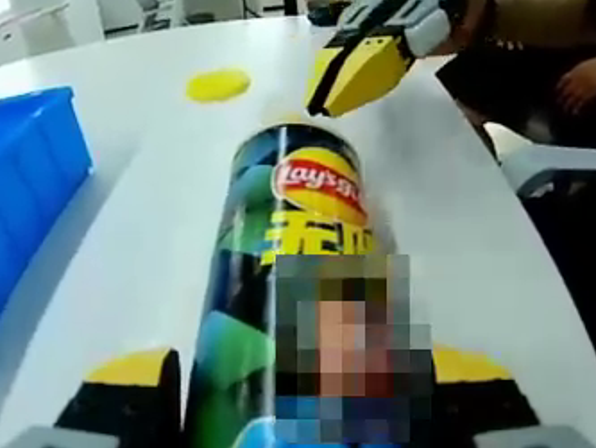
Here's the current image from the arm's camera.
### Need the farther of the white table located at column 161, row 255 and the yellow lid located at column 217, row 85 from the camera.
The yellow lid

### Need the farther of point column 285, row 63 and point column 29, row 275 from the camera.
Point column 285, row 63

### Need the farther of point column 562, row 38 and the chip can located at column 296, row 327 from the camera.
Point column 562, row 38

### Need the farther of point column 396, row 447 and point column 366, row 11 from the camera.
Point column 366, row 11

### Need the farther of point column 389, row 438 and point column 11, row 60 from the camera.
Point column 11, row 60

